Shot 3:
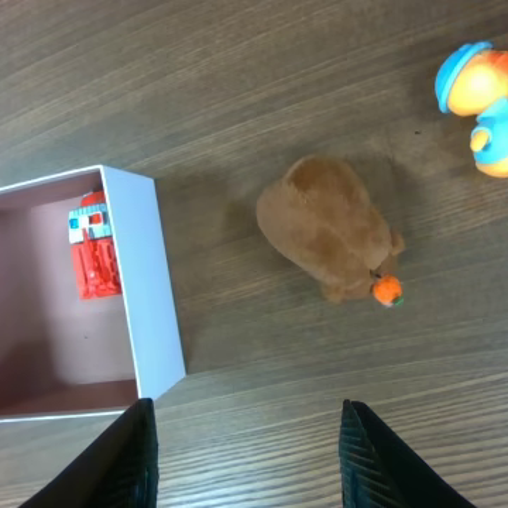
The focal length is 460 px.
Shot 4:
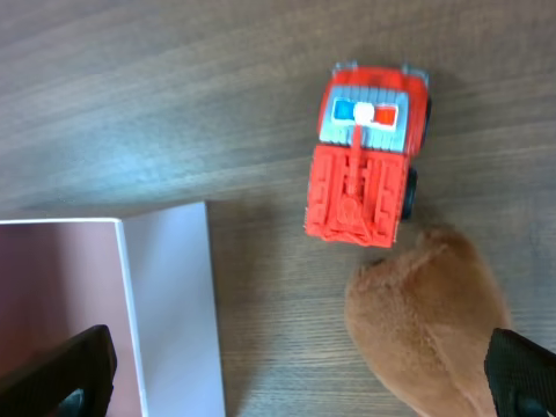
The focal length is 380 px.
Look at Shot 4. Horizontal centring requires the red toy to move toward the left.
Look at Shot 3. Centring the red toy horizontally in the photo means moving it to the right.
